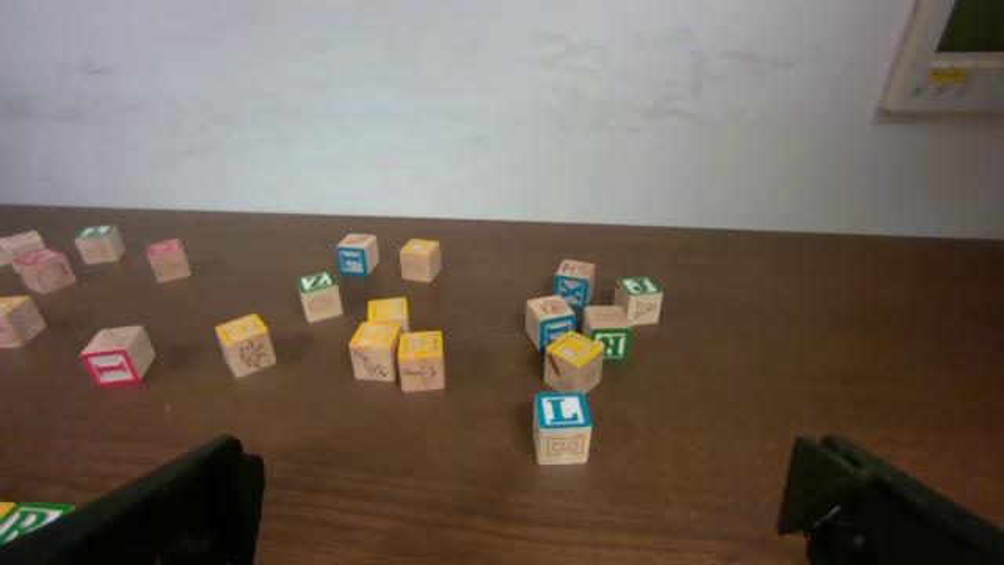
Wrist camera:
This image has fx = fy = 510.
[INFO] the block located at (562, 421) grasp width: 33 millimetres.
